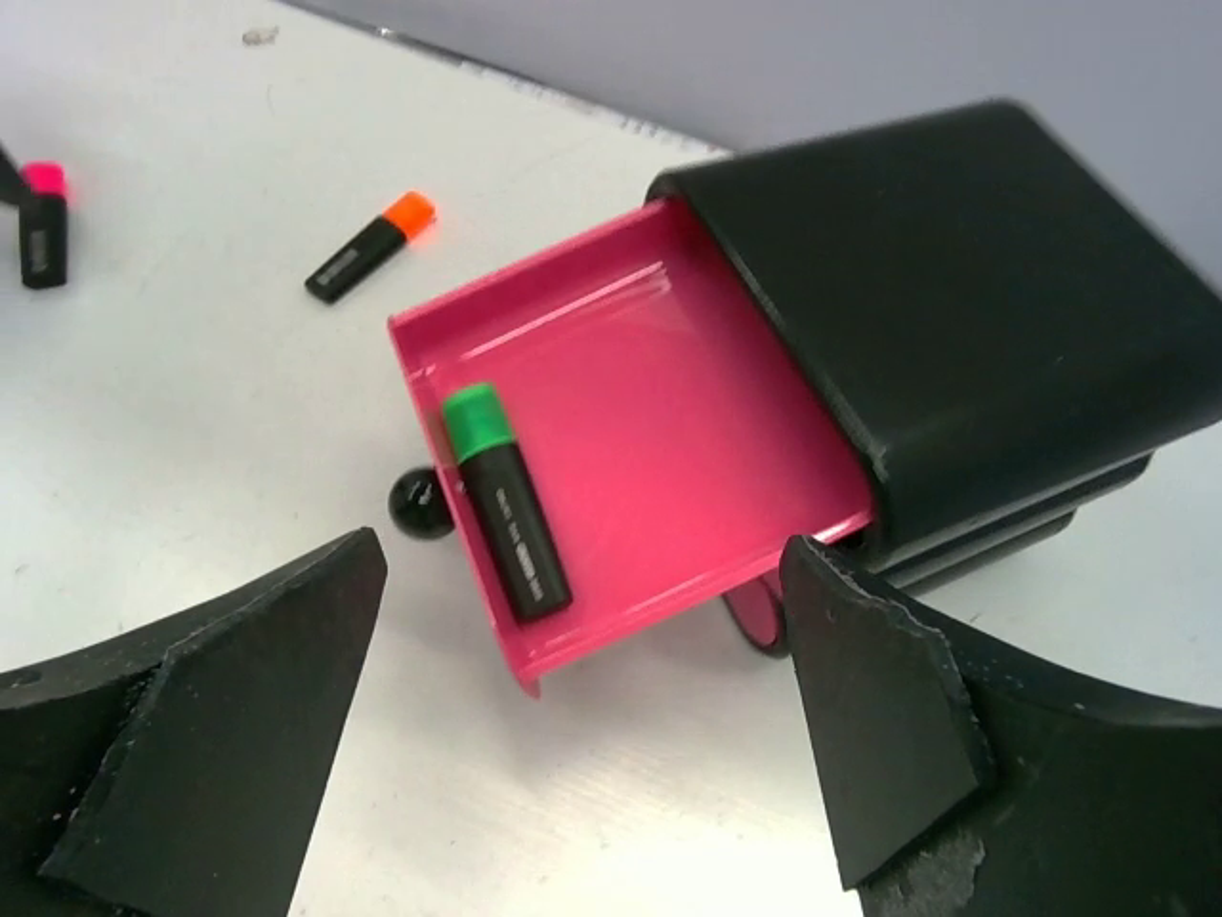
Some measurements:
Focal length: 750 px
Tell me the width of the green-capped highlighter seen at [499, 486] in the real world. Use a full sentence.
Answer:
The estimated width of the green-capped highlighter seen at [499, 486] is 25 mm.
Could you estimate how far the green-capped highlighter seen at [499, 486] is from the camera? Use a full sentence.
Answer:
Judging by eye, the green-capped highlighter seen at [499, 486] is 308 mm from the camera.
In three-dimensional space, how far apart are the orange-capped highlighter seen at [409, 214] and the green cap seen at [478, 425]? Use a full sentence.
Answer:
A string stretched from the orange-capped highlighter seen at [409, 214] to the green cap seen at [478, 425] would measure 270 mm.
please estimate depth for the orange-capped highlighter seen at [409, 214]
Use a full sentence.
Answer:
The depth of the orange-capped highlighter seen at [409, 214] is 520 mm.
